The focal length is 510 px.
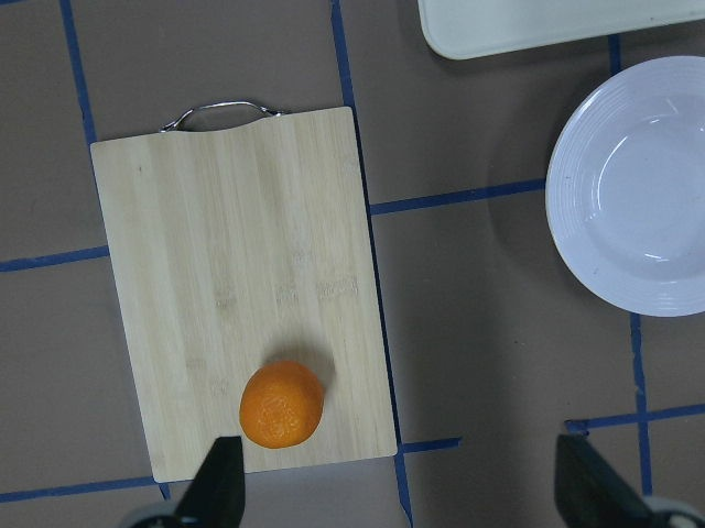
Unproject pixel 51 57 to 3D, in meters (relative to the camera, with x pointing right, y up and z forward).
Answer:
(-0.274, 0.188, 0.459)

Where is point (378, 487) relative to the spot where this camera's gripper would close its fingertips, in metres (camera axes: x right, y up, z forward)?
(0.010, -0.163, 0.347)

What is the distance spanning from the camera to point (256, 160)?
1.494 feet

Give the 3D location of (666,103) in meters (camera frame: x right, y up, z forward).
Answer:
(0.266, 0.139, 0.435)

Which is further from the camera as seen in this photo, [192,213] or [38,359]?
[38,359]

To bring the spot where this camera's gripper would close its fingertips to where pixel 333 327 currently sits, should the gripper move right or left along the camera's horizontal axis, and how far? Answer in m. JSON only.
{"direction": "left", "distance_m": 0.033}

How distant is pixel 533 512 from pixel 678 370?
0.197 metres

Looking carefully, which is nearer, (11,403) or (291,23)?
(291,23)

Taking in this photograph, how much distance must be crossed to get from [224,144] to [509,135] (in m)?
0.256

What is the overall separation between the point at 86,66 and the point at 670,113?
517 millimetres

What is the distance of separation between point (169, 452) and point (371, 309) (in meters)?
0.241

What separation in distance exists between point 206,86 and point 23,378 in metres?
0.335

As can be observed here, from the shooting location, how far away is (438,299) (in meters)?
0.482

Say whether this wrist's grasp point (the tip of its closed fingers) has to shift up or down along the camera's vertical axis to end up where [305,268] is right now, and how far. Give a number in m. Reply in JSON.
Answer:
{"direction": "up", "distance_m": 0.055}

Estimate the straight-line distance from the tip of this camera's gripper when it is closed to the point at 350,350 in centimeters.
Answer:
31.8

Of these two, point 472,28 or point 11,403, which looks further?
point 11,403

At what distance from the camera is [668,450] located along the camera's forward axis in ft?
1.634

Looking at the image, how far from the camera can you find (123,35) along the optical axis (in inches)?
17.93

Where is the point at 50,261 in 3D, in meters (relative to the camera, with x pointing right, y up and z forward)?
(-0.288, 0.005, 0.482)

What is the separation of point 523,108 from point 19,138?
46.1cm

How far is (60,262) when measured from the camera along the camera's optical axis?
48.1 centimetres

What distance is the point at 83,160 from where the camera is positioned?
0.469m

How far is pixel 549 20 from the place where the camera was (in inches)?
17.54

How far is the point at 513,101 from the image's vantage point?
458 millimetres

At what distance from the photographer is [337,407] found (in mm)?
486
